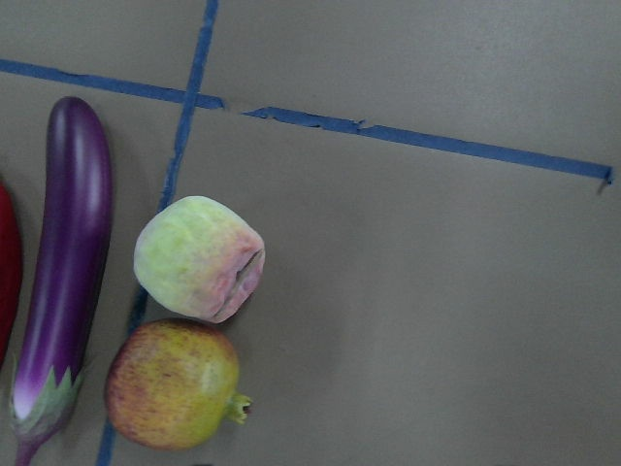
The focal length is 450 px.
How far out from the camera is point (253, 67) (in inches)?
13.42

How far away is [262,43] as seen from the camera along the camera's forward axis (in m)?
0.342

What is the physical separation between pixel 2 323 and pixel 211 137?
20.1 cm

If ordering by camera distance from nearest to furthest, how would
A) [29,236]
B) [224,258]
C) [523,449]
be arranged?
[224,258] < [523,449] < [29,236]

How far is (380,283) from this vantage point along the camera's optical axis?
1.040 ft

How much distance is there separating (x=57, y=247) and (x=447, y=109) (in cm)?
28.9

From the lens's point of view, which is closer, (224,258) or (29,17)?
(224,258)

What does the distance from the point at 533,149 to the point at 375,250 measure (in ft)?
0.437

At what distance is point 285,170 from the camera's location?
0.330 m

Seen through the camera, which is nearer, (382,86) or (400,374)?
(400,374)

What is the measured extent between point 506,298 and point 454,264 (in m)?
0.042

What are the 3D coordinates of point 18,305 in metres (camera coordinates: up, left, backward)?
(-0.055, 0.219, -0.335)

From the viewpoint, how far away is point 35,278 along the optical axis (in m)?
0.308

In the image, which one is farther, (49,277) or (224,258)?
(49,277)

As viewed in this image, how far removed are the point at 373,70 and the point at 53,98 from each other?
0.816ft

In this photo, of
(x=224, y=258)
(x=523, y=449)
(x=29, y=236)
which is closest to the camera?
(x=224, y=258)

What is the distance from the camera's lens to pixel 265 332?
12.56 inches

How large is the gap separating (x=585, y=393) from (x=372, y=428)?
145 mm

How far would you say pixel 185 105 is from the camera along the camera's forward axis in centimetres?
34.2

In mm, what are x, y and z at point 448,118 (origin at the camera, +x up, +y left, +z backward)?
(82, -99, -325)

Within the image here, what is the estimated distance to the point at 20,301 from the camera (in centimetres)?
33.5

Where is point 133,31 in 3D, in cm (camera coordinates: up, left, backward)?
(15.7, 14.0, -35.2)

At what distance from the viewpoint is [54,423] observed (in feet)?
0.987
